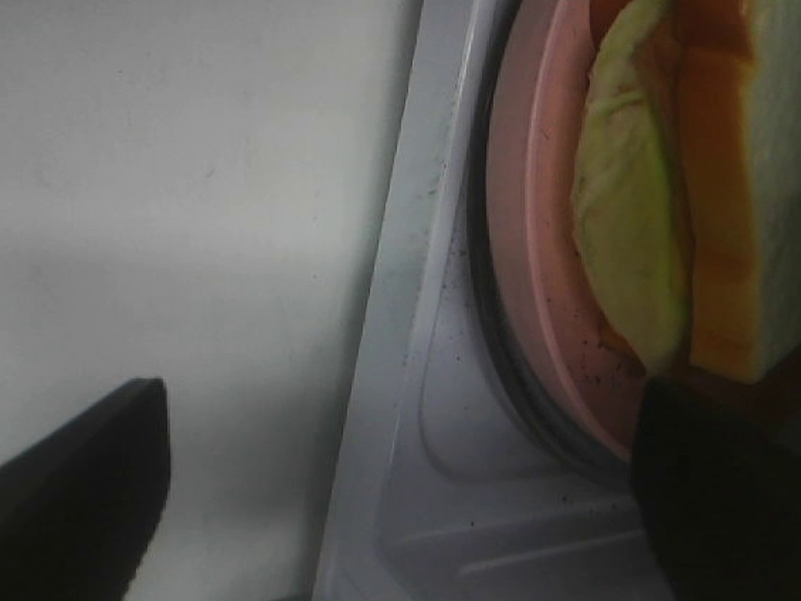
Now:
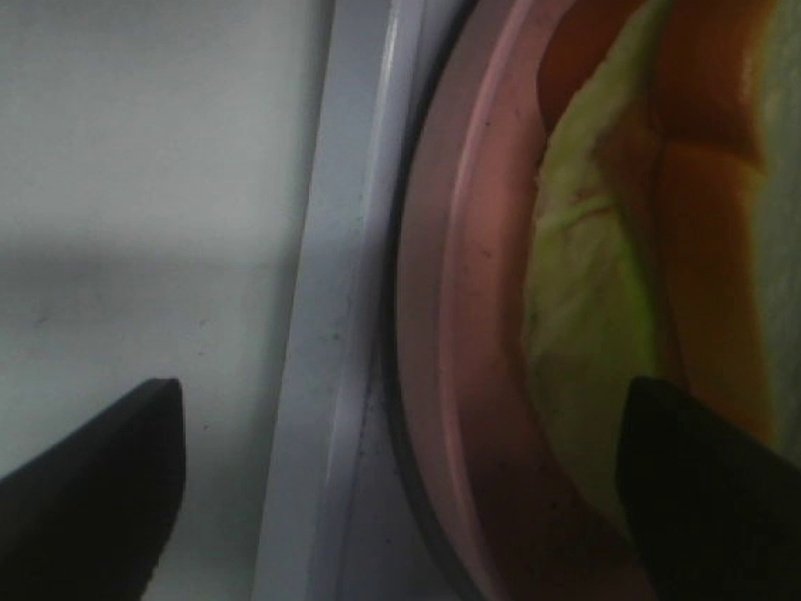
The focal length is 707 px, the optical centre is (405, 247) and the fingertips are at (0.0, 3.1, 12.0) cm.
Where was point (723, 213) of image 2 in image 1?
[725, 99]
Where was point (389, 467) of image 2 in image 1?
[467, 292]
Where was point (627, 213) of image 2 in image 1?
[655, 105]
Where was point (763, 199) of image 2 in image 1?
[754, 87]
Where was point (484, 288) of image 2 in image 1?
[544, 162]
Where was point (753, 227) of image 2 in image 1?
[746, 108]
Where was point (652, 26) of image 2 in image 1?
out of view
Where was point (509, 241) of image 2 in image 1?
[564, 128]
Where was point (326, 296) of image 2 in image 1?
[423, 164]
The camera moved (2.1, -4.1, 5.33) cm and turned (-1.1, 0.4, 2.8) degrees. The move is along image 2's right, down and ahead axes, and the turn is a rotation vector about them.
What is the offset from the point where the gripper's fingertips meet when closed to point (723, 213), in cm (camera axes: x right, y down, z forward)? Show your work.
In image 1: (725, 99)
Lens distortion: small
Corrected for the turn = (725, 99) rotated by (1.1, -0.4, -2.8) degrees = (713, 70)
Disparity in y = 70 - 213 = -143 px
Pixels from centre = 70 - 247 = -177 px
Depth = (focal length × move down - pixels from centre × move ahead) / disparity = (707 × (-4.1) - (-177) × 5.33) / (-143) = (-2898.7 - (-943.41)) / (-143) = -1955.29 / (-143) = 13.7 cm
Right of the camera = (x - centre x) × depth / focal length = (723 - 405) × 13.7 / 707 = 6.2 cm
Down from the camera = (y - centre y) × depth / focal length = (213 - 247) × 13.7 / 707 = -0.7 cm
Offset = (right, down, depth) - fingertips = (6.2, -0.7, 13.7) - (0.0, 3.1, 12.0) = (6.2, -3.8, 1.7) cm
If I closed now, would that point be between the fingertips? no
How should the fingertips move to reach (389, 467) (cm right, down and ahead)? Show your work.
In image 1: (467, 292)
Lens distortion: small
Corrected for the turn = (467, 292) rotated by (1.1, -0.4, -2.8) degrees = (464, 275)
Disparity in y = 275 - 467 = -192 px
Pixels from centre = 275 - 247 = 28 px
Depth = (focal length × move down - pixels from centre × move ahead) / disparity = (707 × (-4.1) - 28 × 5.33) / (-192) = (-2898.7 - 149.24) / (-192) = -3047.94 / (-192) = 15.9 cm
Right of the camera = (x - centre x) × depth / focal length = (389 - 405) × 15.9 / 707 = -0.4 cm
Down from the camera = (y - centre y) × depth / focal length = (467 - 247) × 15.9 / 707 = 4.9 cm
Offset = (right, down, depth) - fingertips = (-0.4, 4.9, 15.9) - (0.0, 3.1, 12.0) = (-0.4, 1.8, 3.9) cm
If I closed now, would that point be between the fingertips? no
